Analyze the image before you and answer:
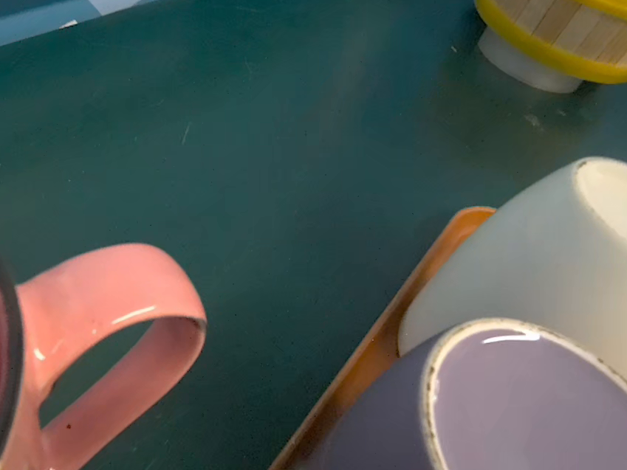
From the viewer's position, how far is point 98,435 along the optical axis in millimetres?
118

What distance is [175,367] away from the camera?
0.390 ft

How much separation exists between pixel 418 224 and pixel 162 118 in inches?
6.67

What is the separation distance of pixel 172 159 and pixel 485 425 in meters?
0.21

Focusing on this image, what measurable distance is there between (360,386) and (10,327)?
17.7 centimetres

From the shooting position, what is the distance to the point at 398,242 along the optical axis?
30.0cm

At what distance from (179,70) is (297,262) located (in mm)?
168

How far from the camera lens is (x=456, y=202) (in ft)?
1.12

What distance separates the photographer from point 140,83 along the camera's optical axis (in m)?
0.31

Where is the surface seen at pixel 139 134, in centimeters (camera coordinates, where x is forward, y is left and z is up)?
(28.3, 10.7, 5.6)

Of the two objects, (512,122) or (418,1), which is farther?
(418,1)

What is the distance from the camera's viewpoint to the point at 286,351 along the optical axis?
22.8cm

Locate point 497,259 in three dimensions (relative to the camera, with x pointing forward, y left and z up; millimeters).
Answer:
(213, -69, -8)

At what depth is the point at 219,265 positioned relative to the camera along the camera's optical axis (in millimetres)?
244

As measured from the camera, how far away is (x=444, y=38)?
50.2 centimetres

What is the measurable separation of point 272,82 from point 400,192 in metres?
0.12

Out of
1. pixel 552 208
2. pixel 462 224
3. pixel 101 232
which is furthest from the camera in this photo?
pixel 462 224

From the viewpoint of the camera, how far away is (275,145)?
12.54 inches

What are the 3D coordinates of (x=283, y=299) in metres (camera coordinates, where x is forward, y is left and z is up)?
(0.245, 0.017, -0.029)

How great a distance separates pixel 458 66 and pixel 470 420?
0.40 metres

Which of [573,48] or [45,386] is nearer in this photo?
[45,386]

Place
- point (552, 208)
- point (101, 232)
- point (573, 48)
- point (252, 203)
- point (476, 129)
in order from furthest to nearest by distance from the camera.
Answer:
point (573, 48) > point (476, 129) > point (252, 203) > point (101, 232) > point (552, 208)

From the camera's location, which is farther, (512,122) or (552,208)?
(512,122)
